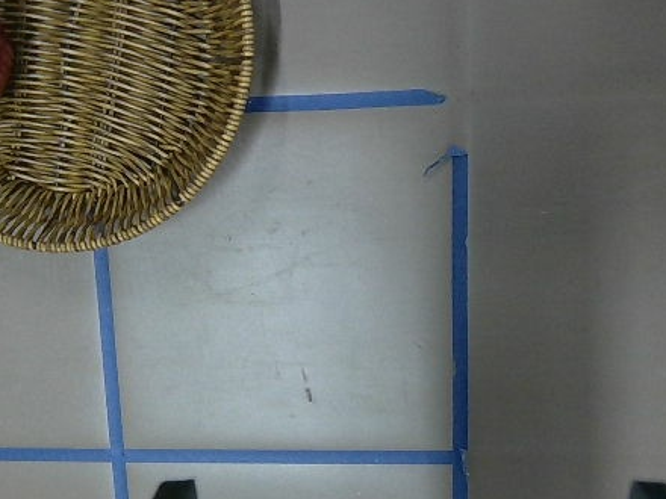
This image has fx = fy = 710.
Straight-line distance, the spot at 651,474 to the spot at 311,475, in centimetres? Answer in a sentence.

The real-world distance between the spot at 651,474 and the spot at 311,475 is approximately 22.5 cm.

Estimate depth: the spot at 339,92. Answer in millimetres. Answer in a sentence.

In this image, the depth of the spot at 339,92 is roughly 439 mm.

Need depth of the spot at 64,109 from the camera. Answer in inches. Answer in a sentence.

The range from the camera to the spot at 64,109 is 17.8 in.

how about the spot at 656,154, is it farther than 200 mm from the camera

yep

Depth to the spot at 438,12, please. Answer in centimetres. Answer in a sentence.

The camera is separated from the spot at 438,12 by 42.5 cm.

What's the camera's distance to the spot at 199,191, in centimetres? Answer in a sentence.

From the viewpoint of this photo, the spot at 199,191 is 45.7 cm away.

